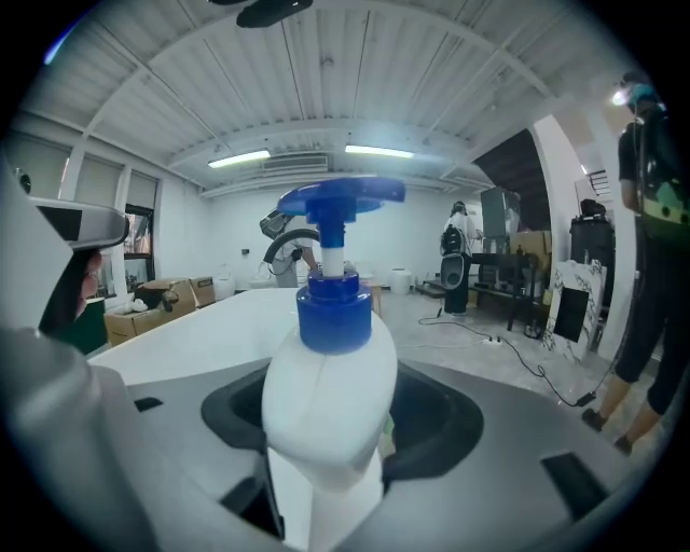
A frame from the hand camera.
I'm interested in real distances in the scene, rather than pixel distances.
<question>What's the as-the-crow-flies distance from the spot at pixel <300, 150> to the spot at pixel <267, 219>?</question>
<answer>2.01 m</answer>
<question>The spot at pixel <300, 150> or the spot at pixel <219, 308>: which one is farther away from the camera?</question>
<answer>the spot at pixel <300, 150></answer>
<question>So how far away from us is the spot at pixel <242, 217> in this picture?</question>
<answer>3.38 m</answer>
<question>Need the closer of the spot at pixel <267, 219> and the spot at pixel <414, 275> to the camera.</question>
<answer>the spot at pixel <267, 219></answer>
<question>The spot at pixel <478, 198> — depth?</question>
<answer>3.57 m</answer>
<question>the depth at the spot at pixel <229, 253>?</question>
<answer>3.47 m</answer>
